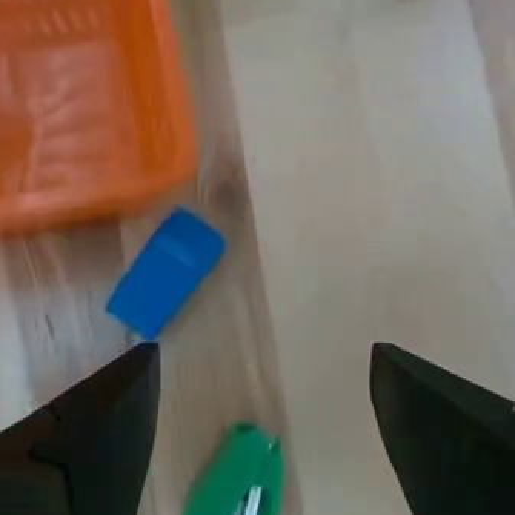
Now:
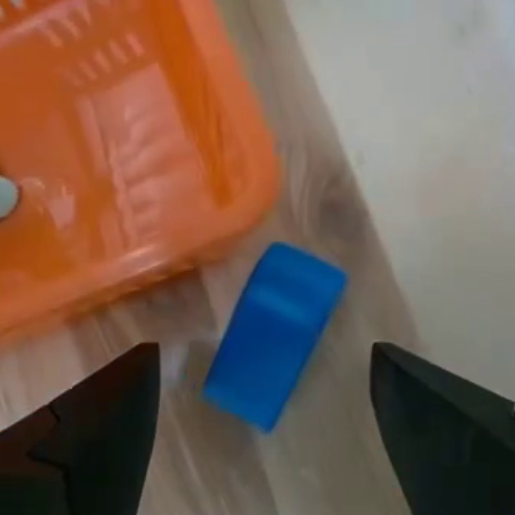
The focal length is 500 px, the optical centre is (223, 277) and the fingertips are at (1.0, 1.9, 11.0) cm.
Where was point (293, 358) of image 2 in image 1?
[180, 293]
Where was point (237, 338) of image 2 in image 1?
[140, 273]
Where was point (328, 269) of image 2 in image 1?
[215, 235]
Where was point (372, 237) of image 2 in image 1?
[250, 218]
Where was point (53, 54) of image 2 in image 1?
[18, 3]
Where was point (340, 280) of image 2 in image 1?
[222, 244]
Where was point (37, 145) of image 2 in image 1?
out of view
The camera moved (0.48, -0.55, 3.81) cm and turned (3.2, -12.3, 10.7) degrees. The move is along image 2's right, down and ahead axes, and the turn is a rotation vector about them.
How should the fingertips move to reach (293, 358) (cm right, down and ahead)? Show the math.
Match in image 1: (180, 293)
Lens distortion: small
Corrected for the turn = (180, 293) rotated by (-3.2, 12.3, -10.7) degrees = (294, 319)
Parallax in y = 319 - 358 = -39 px
Pixels from centre = 319 - 277 = 42 px
Depth = (focal length · move down - pixels from centre · move ahead) / parallax = (500 · (-0.55) - 42 · 3.81) / (-39) = (-275 - 160.02) / (-39) = -435.02 / (-39) = 11.2 cm
Right of the camera = (x - centre x) · depth / focal length = (293 - 223) · 11.2 / 500 = 1.6 cm
Down from the camera = (y - centre y) · depth / focal length = (358 - 277) · 11.2 / 500 = 1.8 cm
Offset = (right, down, depth) - fingertips = (1.6, 1.8, 11.2) - (1.0, 1.9, 11.0) = (0.6, -0.1, 0.2) cm
Would the fingertips close on that exact spot? yes
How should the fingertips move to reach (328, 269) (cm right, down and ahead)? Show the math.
Match in image 1: (215, 235)
Lens distortion: small, but the point shifts too little to triangulate reliably
Depth ≈ 10.4 cm
Right of the camera = (x - centre x) · depth / focal length = (328 - 223) · 10.4 / 500 = 2.2 cm
Down from the camera = (y - centre y) · depth / focal length = (269 - 277) · 10.4 / 500 = -0.2 cm
Offset = (right, down, depth) - fingertips = (2.2, -0.2, 10.4) - (1.0, 1.9, 11.0) = (1.2, -2.1, -0.6) cm
Would the fingertips close on that exact spot? no
